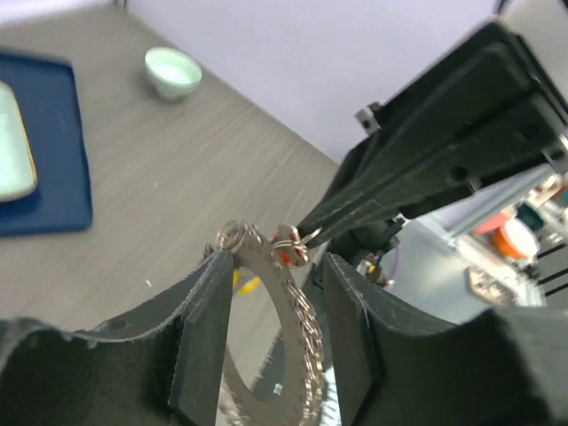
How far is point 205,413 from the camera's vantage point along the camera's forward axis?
0.10 m

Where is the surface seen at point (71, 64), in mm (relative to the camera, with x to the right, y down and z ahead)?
(-378, -267, 611)

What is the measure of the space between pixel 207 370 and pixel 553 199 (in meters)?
1.54

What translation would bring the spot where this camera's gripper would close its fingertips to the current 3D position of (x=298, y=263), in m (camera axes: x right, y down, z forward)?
(0.011, 0.007, 0.032)

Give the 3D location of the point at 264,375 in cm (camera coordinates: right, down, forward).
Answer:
(-2.6, 21.2, 45.7)

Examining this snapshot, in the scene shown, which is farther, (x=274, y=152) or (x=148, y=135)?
(x=274, y=152)

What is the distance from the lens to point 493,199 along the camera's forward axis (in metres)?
0.79

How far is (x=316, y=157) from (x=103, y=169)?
449 mm

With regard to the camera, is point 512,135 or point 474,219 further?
point 474,219

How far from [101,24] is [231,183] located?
0.47 meters

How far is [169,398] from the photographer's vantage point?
68 millimetres

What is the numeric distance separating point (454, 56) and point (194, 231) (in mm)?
449

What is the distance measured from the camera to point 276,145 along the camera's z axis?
76.2 cm

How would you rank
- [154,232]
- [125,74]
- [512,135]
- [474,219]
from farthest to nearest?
[474,219] > [125,74] > [154,232] > [512,135]

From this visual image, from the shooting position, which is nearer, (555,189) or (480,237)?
(480,237)

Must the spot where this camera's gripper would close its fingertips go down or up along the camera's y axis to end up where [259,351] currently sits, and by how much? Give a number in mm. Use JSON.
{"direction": "down", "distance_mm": 168}

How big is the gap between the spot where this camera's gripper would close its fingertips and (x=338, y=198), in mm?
45

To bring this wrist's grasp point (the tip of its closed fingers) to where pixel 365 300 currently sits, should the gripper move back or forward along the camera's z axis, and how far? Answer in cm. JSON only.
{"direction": "back", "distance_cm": 6.0}

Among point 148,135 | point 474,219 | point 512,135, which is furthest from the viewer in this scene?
point 474,219

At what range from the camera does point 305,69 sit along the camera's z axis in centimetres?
76.7

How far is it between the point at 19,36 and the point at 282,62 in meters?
0.49

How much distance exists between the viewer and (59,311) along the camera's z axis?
0.40m

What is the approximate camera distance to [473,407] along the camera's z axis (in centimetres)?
4.1

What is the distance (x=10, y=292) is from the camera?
384mm

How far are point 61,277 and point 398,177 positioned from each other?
420mm

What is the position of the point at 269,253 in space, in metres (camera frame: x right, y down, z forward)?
(-0.008, 0.020, 0.186)

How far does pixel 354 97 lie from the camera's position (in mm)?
762
